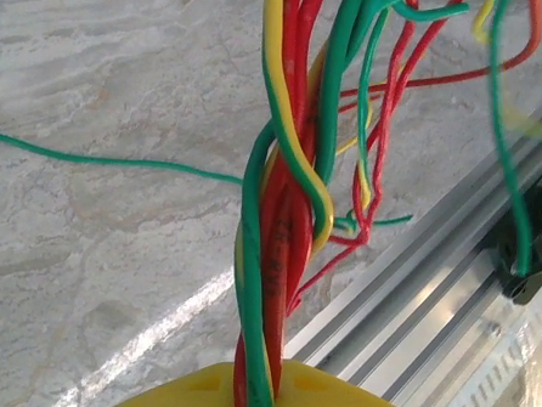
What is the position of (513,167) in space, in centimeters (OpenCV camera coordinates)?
(19.6, -2.9, 39.6)

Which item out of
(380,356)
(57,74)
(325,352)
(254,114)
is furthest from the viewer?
(380,356)

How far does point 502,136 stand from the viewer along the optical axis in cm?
38.6

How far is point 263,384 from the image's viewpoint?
0.226 ft

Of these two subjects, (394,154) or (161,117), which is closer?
(161,117)

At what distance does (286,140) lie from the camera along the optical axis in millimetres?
66

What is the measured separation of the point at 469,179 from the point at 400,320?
121 mm

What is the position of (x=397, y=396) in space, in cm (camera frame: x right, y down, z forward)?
(8.7, 13.2, 32.7)

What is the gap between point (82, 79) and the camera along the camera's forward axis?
21.9 cm

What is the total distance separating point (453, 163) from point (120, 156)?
0.797 ft

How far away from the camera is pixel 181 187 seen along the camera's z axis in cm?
24.5

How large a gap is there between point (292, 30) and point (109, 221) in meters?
0.180

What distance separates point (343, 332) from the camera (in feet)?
0.988

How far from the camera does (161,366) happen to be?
0.783 feet

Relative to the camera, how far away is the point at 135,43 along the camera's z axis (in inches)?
9.12

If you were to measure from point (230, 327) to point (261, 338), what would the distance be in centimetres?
19.7

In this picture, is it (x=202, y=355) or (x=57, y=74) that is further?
(x=202, y=355)

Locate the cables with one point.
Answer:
(271, 235)
